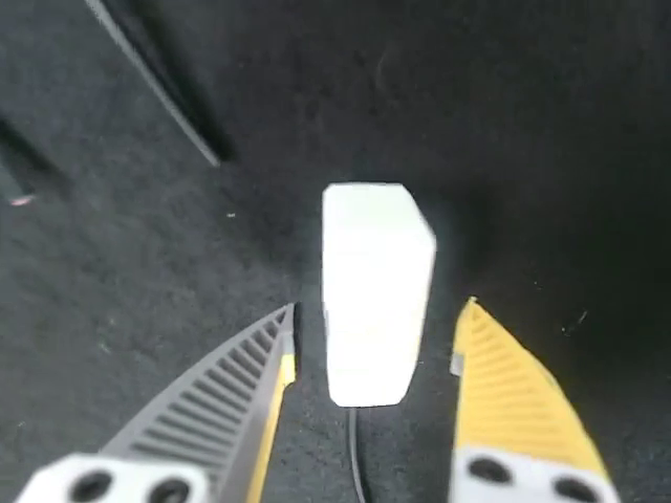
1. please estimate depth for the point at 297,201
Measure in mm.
127 millimetres
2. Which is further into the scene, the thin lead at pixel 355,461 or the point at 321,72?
The thin lead at pixel 355,461
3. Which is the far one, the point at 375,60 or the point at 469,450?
The point at 375,60
